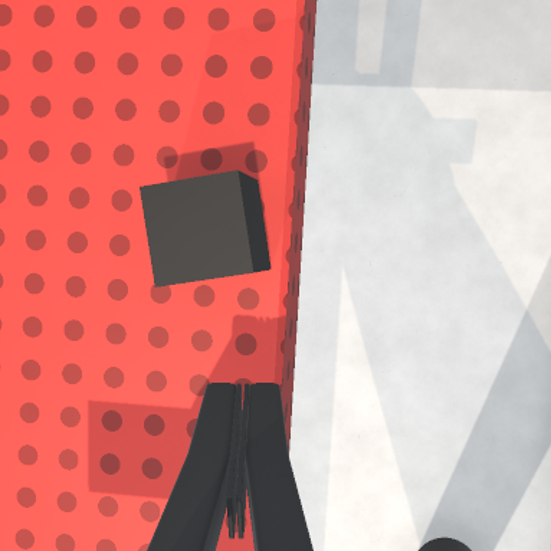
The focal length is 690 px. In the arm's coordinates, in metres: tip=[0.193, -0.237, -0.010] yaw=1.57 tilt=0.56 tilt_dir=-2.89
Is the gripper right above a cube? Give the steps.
Cube: pixel (205, 228)
Spot straight below the gripper: (267, 378)
Gap right in the image ~ -0.011 m
Gap up in the image ~ 0.042 m
Image right, in the arm's axes = (cos(yaw), sin(yaw)) = (cos(1.57), sin(1.57)) = (0.001, 1.000)
Image up, in the arm's axes = (-sin(yaw), cos(yaw)) = (-1.000, 0.001)
Move = gap right * image right + gap up * image up = -0.011 * (0.001, 1.000) + 0.042 * (-1.000, 0.001) = (-0.042, -0.011) m
New position = tip + move = (0.193, -0.237) + (-0.042, -0.011) = (0.151, -0.248) m
Distance to move = sqrt((-0.042)**2 + (-0.011)**2) = 0.043 m
Lined up (within 0.02 m)? 0.043 >= 0.02, so no
